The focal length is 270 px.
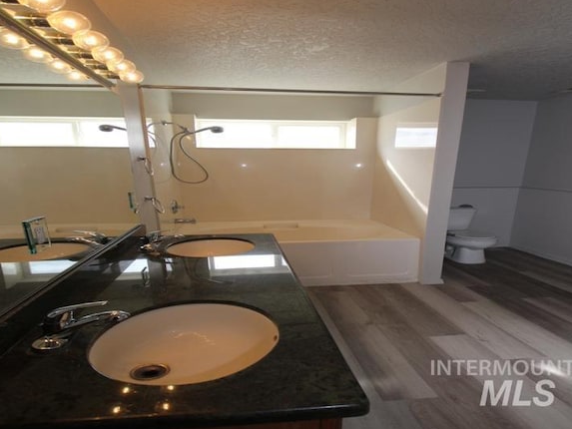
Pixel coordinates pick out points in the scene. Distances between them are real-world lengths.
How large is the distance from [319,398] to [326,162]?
126 inches

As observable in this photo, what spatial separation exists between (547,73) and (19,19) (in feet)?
12.1

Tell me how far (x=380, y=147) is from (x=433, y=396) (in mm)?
2690

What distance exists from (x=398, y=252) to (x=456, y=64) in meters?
1.76

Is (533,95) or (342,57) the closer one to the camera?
(342,57)

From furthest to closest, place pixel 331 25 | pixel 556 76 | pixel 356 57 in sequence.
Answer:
pixel 556 76, pixel 356 57, pixel 331 25

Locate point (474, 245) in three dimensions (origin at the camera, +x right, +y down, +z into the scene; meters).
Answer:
(2.29, 0.38, 3.17)

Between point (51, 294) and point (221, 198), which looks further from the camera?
point (221, 198)

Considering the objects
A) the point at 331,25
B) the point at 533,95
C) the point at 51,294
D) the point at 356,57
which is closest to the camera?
the point at 51,294

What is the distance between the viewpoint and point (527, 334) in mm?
1881

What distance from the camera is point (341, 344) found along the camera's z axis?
1.84 metres

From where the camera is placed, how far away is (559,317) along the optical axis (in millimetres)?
2078

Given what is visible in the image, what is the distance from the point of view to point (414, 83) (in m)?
2.65

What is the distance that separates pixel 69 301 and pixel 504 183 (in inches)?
191

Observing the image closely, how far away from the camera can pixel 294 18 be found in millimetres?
1526

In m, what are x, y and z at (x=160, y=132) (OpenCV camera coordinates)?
(-1.20, -0.79, 2.62)

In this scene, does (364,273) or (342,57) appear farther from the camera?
(364,273)

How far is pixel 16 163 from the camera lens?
0.89 m

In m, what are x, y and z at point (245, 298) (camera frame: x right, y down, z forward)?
(-0.14, 0.28, 0.92)

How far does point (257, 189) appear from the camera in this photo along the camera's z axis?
349 centimetres

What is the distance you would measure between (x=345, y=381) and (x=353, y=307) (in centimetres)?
186

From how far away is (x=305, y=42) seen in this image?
183cm

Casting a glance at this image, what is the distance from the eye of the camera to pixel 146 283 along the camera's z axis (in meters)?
1.05
